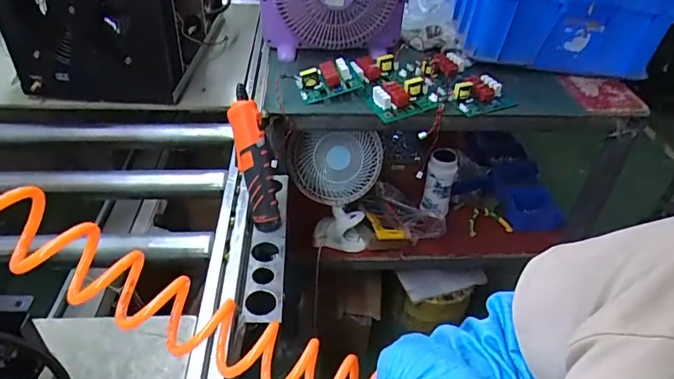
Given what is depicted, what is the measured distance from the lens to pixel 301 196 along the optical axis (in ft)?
3.533

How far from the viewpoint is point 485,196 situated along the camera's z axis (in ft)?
4.217

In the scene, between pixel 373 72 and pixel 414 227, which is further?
pixel 414 227

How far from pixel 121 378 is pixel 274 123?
50.3 cm

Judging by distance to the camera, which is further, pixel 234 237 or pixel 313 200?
pixel 313 200

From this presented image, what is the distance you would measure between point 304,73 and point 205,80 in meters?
0.264

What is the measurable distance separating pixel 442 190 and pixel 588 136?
355 mm

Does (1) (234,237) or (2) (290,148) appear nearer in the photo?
(1) (234,237)

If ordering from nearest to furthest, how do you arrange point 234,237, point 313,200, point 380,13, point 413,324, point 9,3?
point 234,237 → point 9,3 → point 380,13 → point 313,200 → point 413,324

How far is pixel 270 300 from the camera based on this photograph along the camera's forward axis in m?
0.608

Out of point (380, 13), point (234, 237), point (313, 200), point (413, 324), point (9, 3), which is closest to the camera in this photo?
point (234, 237)

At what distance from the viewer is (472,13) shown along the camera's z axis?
102.3 cm

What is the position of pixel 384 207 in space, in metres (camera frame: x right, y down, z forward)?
(0.115, 0.043, 1.137)

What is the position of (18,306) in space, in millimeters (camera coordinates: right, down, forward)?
(-304, 112, 447)

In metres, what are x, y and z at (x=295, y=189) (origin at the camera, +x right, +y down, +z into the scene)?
(-0.093, 0.001, 1.054)

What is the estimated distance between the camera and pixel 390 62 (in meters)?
0.939

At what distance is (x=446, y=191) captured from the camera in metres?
1.189

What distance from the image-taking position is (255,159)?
67.7 centimetres

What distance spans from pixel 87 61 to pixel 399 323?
38.29 inches

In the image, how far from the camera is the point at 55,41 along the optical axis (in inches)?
32.19

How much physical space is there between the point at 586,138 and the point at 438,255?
416 mm

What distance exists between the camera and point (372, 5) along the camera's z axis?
92.8cm

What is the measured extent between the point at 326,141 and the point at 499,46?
17.43 inches
